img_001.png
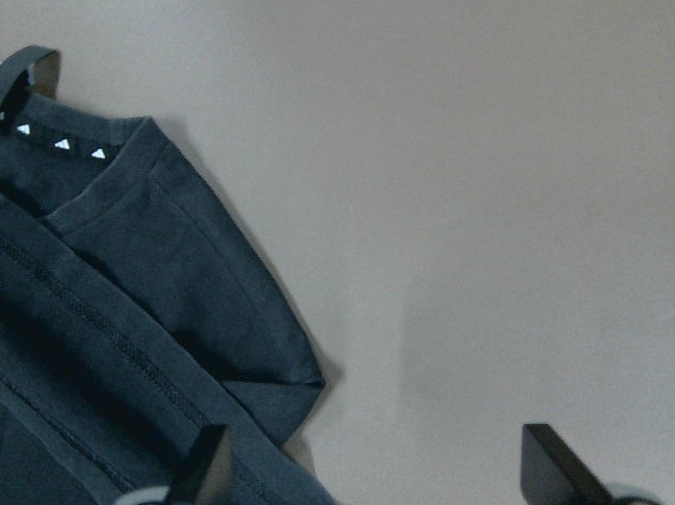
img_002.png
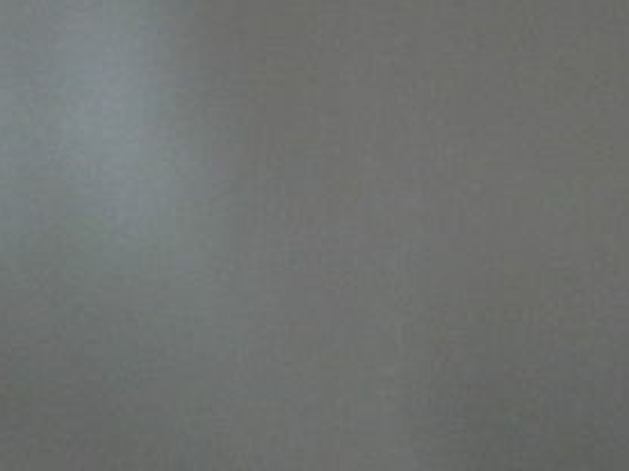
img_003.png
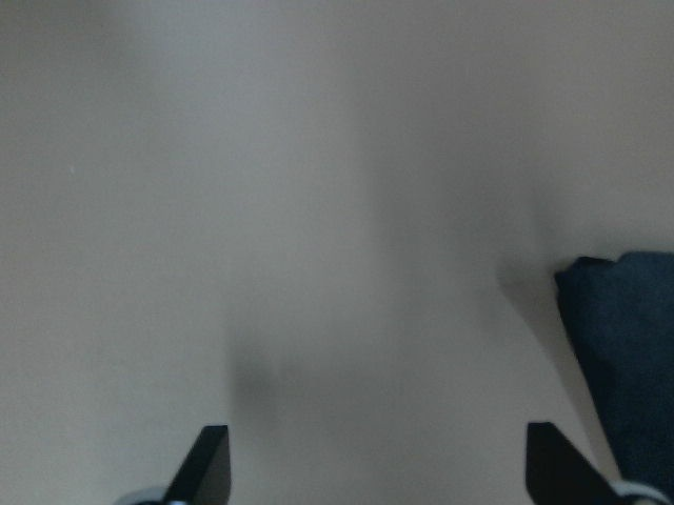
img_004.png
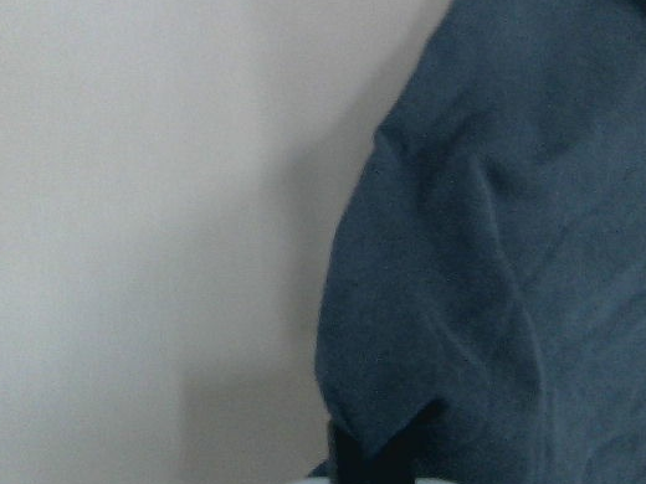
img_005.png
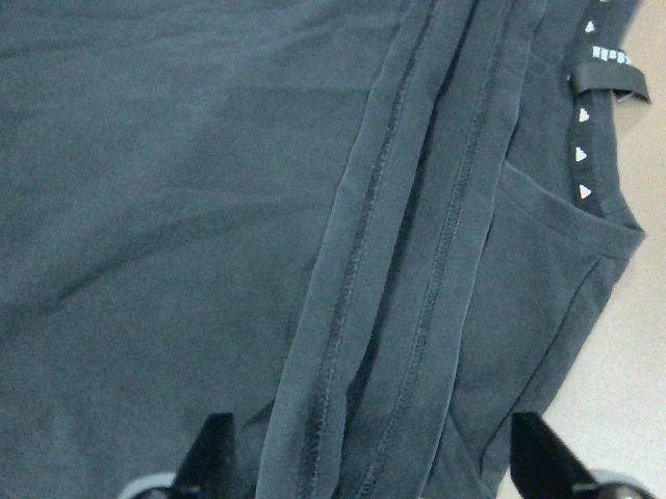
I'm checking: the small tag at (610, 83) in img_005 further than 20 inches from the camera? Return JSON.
{"result": false}
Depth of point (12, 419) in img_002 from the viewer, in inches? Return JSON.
{"result_in": 10.5}
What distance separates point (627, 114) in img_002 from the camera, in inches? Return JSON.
{"result_in": 11.0}
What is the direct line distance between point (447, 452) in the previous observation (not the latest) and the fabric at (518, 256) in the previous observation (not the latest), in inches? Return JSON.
{"result_in": 2.8}
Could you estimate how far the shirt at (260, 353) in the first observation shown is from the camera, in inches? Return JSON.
{"result_in": 9.6}
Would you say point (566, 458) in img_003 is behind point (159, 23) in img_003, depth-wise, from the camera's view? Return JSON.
{"result": false}
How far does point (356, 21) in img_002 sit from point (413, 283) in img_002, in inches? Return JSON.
{"result_in": 3.5}
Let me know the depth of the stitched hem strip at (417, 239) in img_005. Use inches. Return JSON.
{"result_in": 9.3}
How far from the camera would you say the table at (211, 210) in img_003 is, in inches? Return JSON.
{"result_in": 10.4}
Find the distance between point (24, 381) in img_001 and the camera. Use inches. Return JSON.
{"result_in": 9.4}
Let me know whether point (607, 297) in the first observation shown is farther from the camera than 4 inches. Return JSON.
{"result": true}
